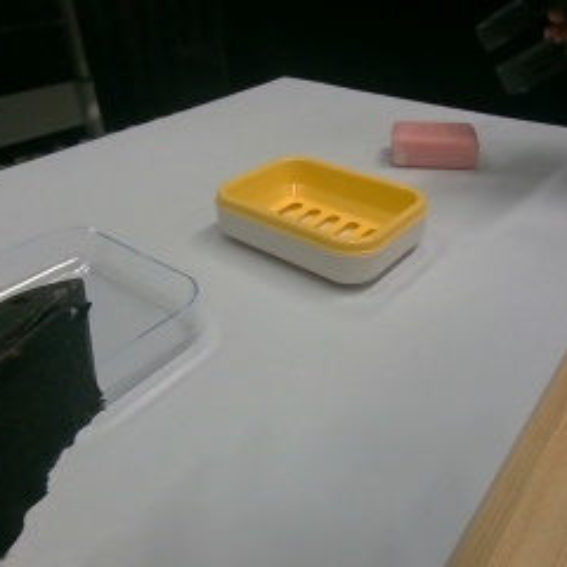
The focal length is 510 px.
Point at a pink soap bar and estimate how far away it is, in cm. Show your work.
Pixel: (433, 145)
Edge pixels: (392, 143), (477, 146)
Apparent size = √((477 - 392)² + (146 - 143)²) = 85 px
Physical size ≈ 7.5 cm
Depth = focal length · physical size / apparent size = 510 · 7.5 / 85 = 45.0 cm
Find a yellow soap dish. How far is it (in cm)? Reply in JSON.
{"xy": [301, 227], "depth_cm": 31.3}
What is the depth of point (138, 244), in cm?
37.2
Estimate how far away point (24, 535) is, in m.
0.195
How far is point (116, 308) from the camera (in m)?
0.310
